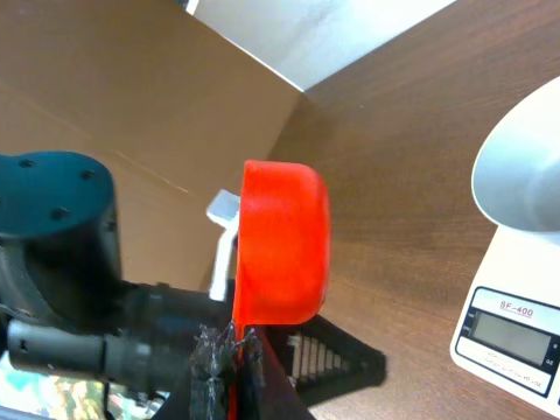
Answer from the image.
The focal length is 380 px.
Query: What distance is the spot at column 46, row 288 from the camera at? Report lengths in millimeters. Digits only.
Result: 141
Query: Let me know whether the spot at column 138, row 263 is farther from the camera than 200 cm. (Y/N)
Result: N.
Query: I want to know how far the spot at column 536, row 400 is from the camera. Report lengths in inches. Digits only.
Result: 9.8
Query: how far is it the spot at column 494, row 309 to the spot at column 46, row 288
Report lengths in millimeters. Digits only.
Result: 295
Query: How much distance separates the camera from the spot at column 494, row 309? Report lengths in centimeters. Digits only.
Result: 29.4
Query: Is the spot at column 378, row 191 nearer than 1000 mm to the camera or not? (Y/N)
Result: Y.
